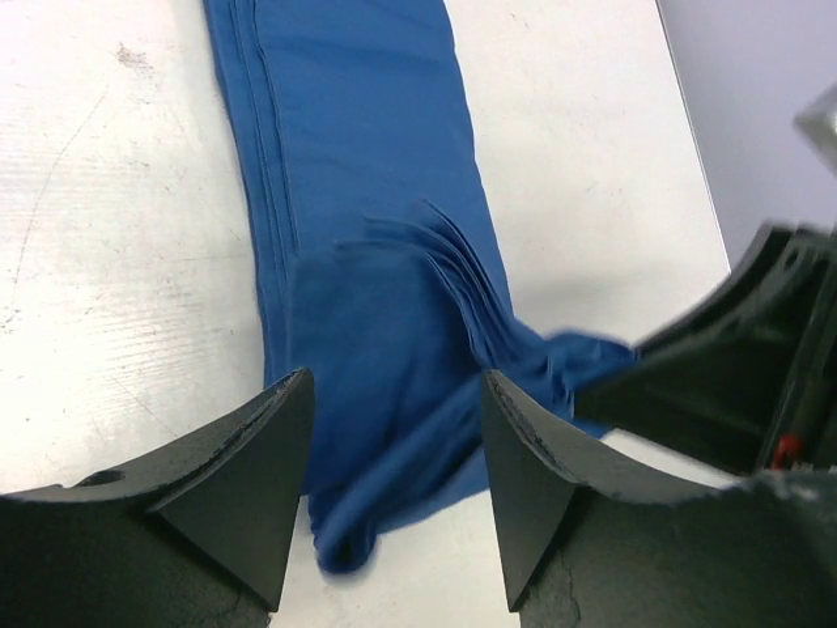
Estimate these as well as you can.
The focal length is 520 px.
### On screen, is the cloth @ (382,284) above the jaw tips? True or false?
true

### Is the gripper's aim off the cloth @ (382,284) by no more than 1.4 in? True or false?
false

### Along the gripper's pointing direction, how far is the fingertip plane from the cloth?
4.5 in

